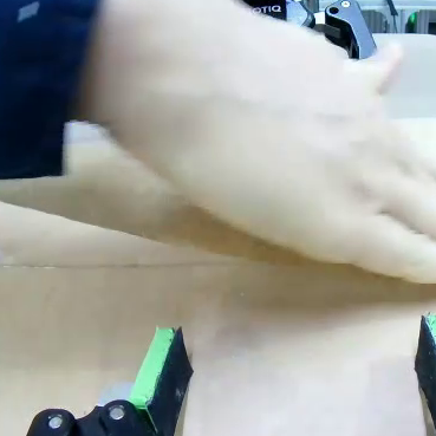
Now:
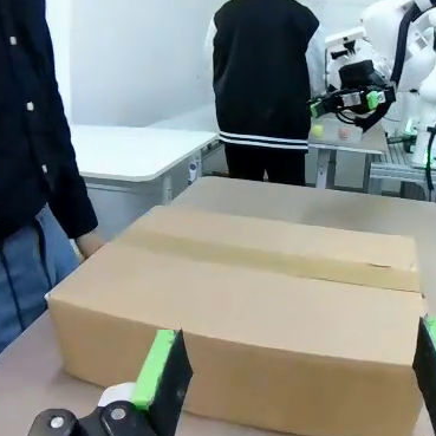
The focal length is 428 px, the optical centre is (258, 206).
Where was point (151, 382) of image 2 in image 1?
on the gripper
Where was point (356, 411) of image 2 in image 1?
out of view
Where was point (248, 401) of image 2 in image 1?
out of view
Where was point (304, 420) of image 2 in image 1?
out of view
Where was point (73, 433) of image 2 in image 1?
on the gripper
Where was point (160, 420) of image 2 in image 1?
on the gripper
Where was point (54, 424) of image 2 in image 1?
on the gripper
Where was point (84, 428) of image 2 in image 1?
on the gripper
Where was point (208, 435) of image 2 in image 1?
out of view
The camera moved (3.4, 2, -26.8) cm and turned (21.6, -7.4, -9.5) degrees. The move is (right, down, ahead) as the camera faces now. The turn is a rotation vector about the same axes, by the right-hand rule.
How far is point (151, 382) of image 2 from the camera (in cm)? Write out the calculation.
In image 1: it moves with the camera, so can't triangulate
Estimated depth: about 11.0 cm
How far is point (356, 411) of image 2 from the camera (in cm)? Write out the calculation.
In image 1: out of view, so can't triangulate
Estimated depth: about 35.1 cm
